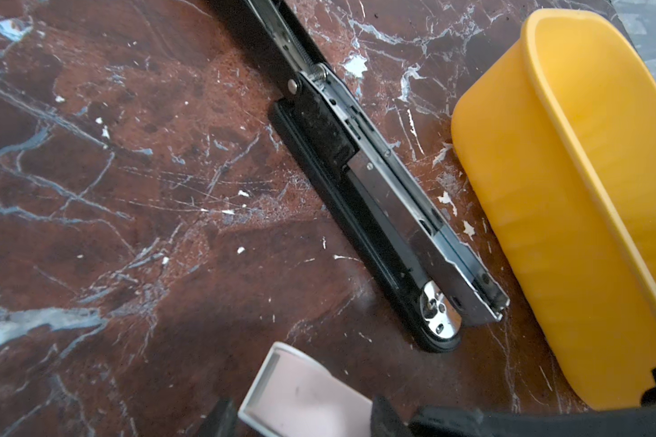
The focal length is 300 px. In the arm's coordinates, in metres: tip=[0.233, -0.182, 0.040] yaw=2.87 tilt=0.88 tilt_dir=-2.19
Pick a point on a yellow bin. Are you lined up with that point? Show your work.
Yellow bin: at (608, 212)
Where the gripper would land if it went straight down: (290, 410)
Offset right in the picture ≈ 0.140 m
Offset up in the picture ≈ 0.073 m
Picture right, in the arm's axes = (cos(yaw), sin(yaw)) = (cos(2.87), sin(2.87)) = (-0.963, 0.268)
Picture up, in the arm's axes = (-sin(yaw), cos(yaw)) = (-0.268, -0.963)
Move = offset right · picture right + offset up · picture up = 0.140 · (-0.963, 0.268) + 0.073 · (-0.268, -0.963) = (-0.154, -0.033) m
Target = tip + move = (0.233, -0.182) + (-0.154, -0.033) = (0.079, -0.215) m
Distance to move = √((-0.154)² + (-0.033)²) = 0.157 m
Lined up (within 0.02 m)? 0.157 ≥ 0.02, so no
